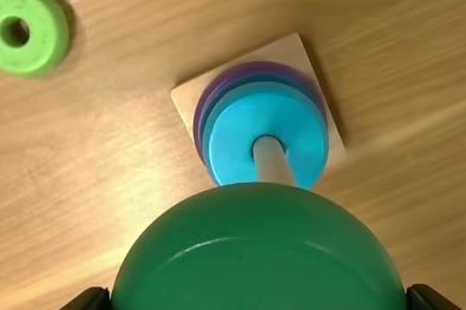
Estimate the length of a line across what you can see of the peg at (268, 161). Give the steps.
Physical size ≈ 1.3 cm
Edge pixels: (255, 164), (285, 159)
Size in the image = √((285 - 255)² + (164 - 159)²) = 30 px
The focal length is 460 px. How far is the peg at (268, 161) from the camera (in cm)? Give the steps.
Depth = focal length · physical size / size in the image = 460 · 1.3 / 30 = 19.9 cm
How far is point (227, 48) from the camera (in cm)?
28.8
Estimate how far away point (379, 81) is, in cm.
29.7
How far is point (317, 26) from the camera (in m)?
0.286
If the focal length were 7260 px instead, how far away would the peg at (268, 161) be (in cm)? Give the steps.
Depth = focal length · physical size / size in the image = 7260 · 1.3 / 30 = 314.6 cm
